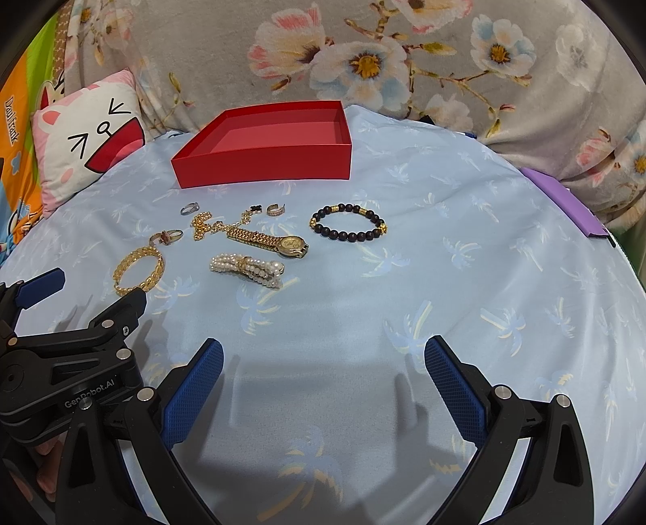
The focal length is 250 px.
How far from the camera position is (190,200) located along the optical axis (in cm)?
27.6

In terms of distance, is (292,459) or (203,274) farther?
(203,274)

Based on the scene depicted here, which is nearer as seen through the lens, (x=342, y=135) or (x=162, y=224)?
(x=162, y=224)

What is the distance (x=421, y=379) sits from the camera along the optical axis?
0.130 meters

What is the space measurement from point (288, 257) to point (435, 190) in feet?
0.742

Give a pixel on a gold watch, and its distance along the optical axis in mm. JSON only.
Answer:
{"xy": [271, 242], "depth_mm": 211}

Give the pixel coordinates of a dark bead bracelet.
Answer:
(347, 222)

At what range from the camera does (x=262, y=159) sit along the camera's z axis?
0.914ft

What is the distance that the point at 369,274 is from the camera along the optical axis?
19.0cm

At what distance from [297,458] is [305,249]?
0.499ft

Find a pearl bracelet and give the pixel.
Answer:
[248,269]

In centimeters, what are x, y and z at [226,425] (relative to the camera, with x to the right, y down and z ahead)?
(-5.3, 8.2, 10.8)

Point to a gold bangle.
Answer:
(139, 271)

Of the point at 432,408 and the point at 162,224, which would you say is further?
the point at 162,224

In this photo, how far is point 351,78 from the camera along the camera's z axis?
1.411ft

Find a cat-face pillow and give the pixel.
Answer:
[85,141]

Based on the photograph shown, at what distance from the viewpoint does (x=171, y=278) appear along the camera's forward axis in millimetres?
184

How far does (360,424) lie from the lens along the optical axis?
0.369ft

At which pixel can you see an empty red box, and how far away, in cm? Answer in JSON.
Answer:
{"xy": [263, 168], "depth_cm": 28.9}

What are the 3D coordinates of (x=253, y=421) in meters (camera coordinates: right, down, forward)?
(-0.038, 0.079, 0.111)

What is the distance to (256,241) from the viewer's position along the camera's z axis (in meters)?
0.213

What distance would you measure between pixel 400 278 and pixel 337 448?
0.130m

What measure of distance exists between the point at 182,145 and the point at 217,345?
524 mm
